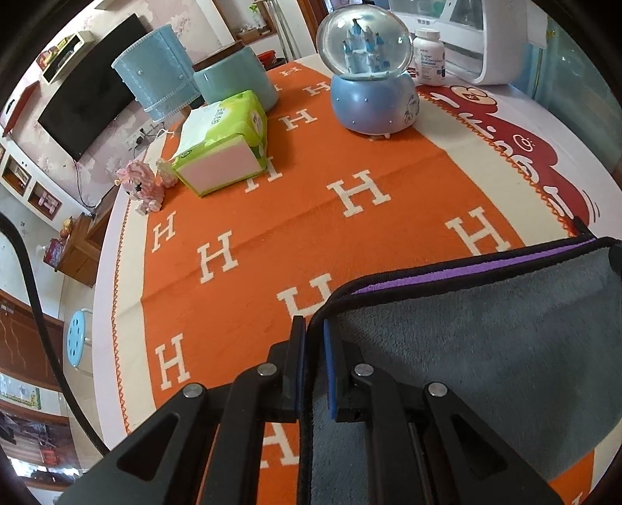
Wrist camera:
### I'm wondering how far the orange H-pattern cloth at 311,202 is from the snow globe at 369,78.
14.3 centimeters

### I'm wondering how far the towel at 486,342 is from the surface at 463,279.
4.6 centimeters

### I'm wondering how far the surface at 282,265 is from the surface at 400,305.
10.0 centimeters

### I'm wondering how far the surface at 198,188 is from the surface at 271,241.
13.6 centimeters

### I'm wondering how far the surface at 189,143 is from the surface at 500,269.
32.3 centimeters

